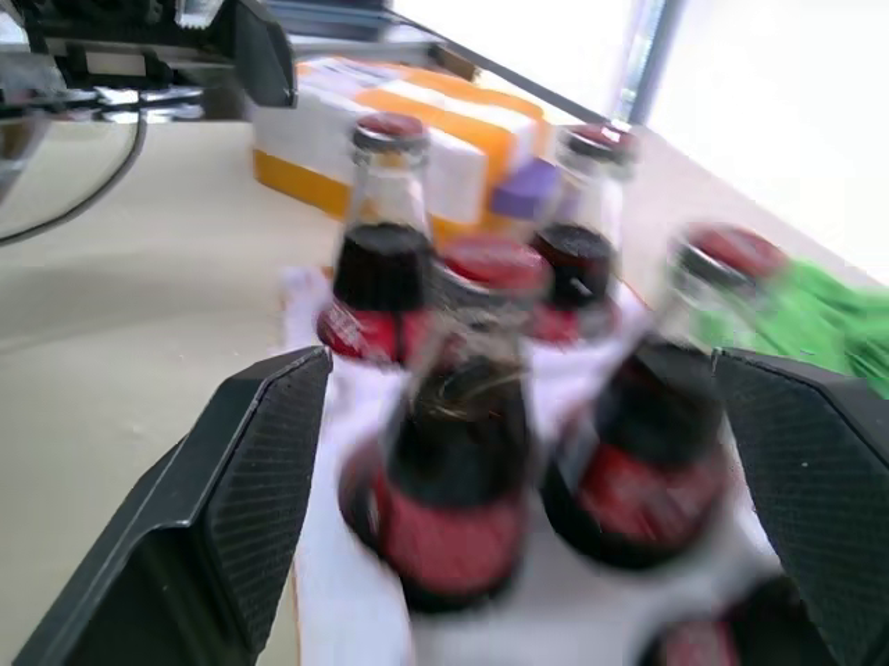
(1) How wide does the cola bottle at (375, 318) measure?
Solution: Approximately 3.8 cm
